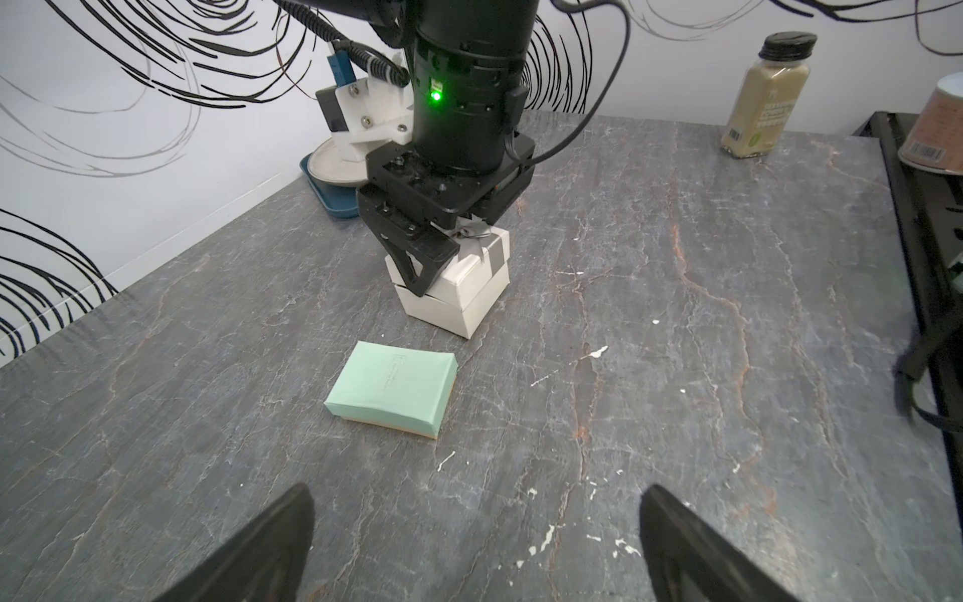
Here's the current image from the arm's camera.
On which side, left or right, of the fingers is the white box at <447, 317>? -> left
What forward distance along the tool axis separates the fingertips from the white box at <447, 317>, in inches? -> around 7.1 in
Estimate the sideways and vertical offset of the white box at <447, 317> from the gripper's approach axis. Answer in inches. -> left by 1.0 in; down by 1.9 in
